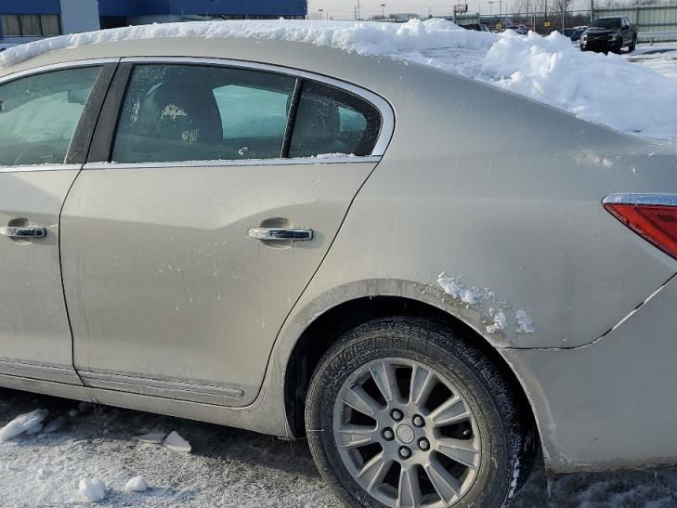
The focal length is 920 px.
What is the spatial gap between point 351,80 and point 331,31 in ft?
0.92

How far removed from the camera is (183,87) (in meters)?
3.51

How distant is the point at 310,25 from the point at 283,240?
92cm

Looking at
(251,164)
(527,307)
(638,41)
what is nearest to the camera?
(527,307)

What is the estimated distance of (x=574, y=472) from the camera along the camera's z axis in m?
2.84

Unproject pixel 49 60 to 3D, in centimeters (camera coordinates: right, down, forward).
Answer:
(-121, -81, 382)

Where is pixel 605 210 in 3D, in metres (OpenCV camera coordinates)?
(0.77, -0.13, 2.69)

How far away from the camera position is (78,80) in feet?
12.2

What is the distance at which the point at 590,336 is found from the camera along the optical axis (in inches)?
106

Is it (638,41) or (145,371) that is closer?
(145,371)

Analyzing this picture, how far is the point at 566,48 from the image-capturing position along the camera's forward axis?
3542mm

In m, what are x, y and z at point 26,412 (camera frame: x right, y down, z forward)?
(-1.45, 0.74, 4.21)

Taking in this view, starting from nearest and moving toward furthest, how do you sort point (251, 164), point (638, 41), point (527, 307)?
point (527, 307)
point (251, 164)
point (638, 41)

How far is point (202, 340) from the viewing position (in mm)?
3326

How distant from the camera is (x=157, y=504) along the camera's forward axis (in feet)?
11.1

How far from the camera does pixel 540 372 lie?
2764mm

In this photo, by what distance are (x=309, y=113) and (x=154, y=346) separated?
3.46 ft

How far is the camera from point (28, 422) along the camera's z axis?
4.03 m

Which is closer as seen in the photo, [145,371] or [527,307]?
[527,307]

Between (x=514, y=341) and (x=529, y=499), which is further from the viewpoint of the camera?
(x=529, y=499)

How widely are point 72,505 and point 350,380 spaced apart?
1.20m

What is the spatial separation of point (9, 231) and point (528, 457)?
7.12 feet

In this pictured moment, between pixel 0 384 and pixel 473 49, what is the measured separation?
2.41m
